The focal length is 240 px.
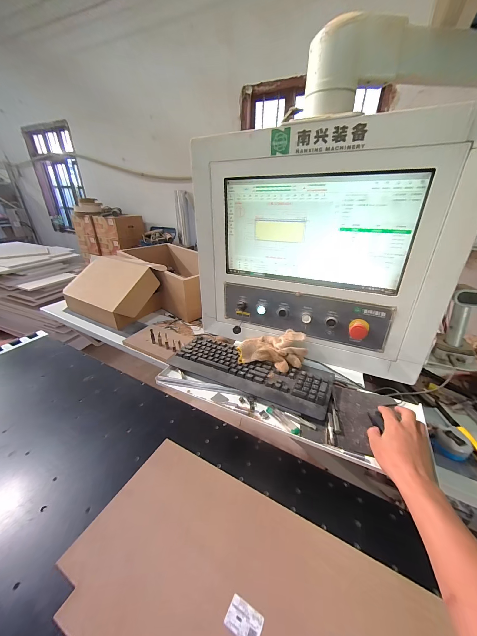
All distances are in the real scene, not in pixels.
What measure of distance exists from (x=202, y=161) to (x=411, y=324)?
629 mm

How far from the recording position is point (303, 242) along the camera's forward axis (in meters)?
0.597

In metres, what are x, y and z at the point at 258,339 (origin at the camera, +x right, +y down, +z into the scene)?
(0.061, 0.066, 0.726)

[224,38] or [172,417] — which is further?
[224,38]

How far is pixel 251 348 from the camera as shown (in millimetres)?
679

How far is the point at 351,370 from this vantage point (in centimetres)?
65.3

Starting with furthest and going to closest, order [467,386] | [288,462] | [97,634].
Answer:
[467,386]
[288,462]
[97,634]

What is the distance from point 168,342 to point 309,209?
0.617 metres

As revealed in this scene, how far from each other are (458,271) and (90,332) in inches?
45.62

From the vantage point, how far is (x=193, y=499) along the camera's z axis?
57.6 centimetres

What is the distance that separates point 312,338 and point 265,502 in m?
0.424

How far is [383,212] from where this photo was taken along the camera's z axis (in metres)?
0.495

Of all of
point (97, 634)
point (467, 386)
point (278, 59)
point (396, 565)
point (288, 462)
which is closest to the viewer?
point (97, 634)

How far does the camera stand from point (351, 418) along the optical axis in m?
0.540

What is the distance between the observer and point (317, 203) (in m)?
0.543

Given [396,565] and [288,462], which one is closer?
[396,565]

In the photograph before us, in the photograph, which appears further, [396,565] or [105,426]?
[105,426]

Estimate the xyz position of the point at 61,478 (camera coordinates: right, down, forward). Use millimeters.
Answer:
(-492, 445, 663)

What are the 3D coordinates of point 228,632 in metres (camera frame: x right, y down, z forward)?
(-0.016, 0.535, 0.407)

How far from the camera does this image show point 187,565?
48.6 cm

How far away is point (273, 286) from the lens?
0.669 metres

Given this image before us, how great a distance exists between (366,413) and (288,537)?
32.2 cm
